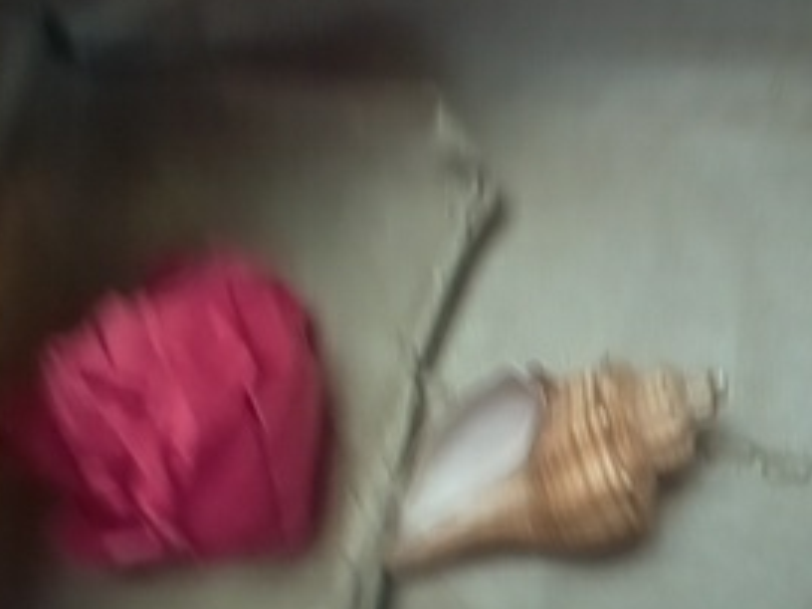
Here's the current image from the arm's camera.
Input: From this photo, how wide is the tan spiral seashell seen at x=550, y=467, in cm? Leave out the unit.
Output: 2.9
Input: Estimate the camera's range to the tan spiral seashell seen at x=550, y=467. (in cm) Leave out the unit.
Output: 16.2
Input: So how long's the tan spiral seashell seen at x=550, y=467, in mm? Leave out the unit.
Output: 50
